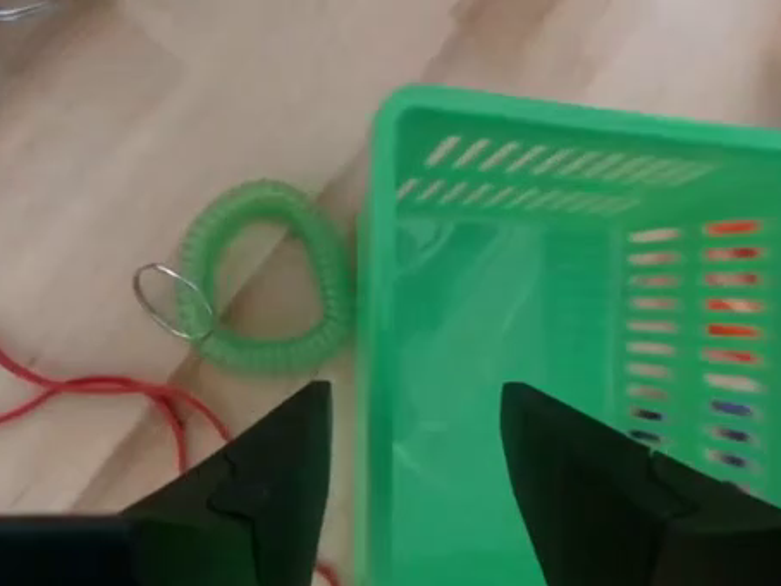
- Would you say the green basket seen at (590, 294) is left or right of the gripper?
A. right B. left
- A. right
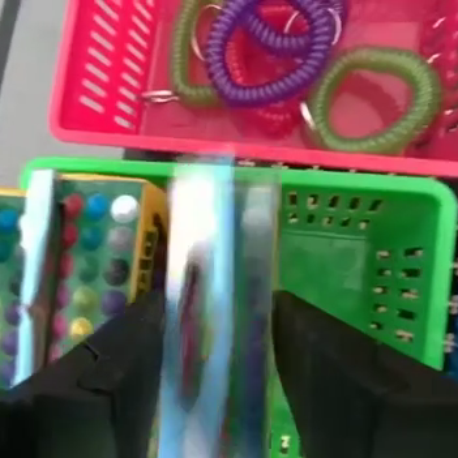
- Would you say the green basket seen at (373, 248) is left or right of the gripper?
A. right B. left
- A. right
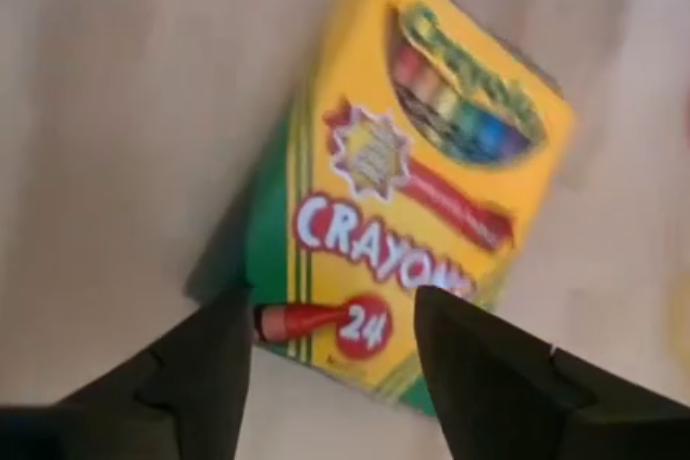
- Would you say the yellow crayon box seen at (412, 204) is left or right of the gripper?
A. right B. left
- A. right
